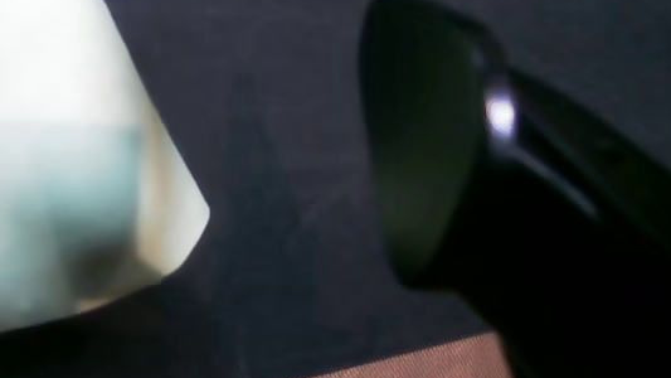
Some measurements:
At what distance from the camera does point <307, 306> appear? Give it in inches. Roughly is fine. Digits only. 9
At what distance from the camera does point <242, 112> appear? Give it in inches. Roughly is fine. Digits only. 8
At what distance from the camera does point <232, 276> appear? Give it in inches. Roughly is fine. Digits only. 9
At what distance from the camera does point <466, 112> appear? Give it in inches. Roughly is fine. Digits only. 3
